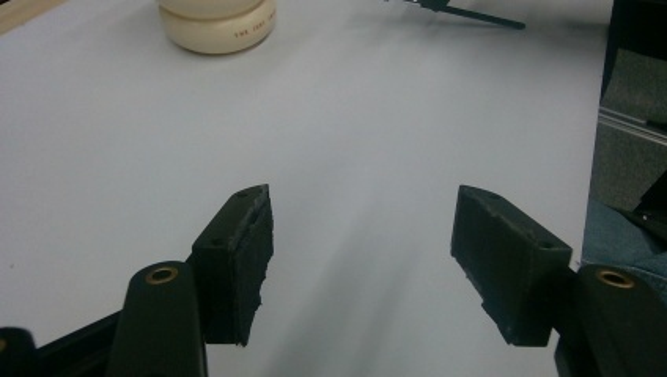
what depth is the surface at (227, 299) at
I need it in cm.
7
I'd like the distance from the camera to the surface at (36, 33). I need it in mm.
315
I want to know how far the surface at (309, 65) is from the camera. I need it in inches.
12
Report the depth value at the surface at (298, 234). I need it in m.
0.21
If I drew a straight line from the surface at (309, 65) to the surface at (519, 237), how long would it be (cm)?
26
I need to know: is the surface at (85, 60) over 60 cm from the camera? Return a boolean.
false
